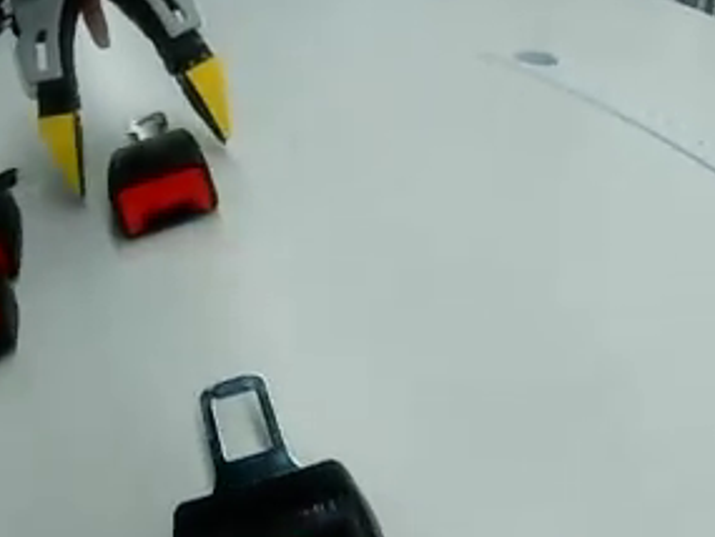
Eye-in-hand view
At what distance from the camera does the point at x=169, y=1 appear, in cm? 26.8
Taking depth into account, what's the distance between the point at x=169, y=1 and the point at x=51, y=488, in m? 0.263
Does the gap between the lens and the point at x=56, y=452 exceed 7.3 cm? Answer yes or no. Yes.
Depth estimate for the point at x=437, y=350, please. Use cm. 18.1
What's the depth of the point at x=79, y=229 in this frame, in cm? 25.7
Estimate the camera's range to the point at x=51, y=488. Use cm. 13.9
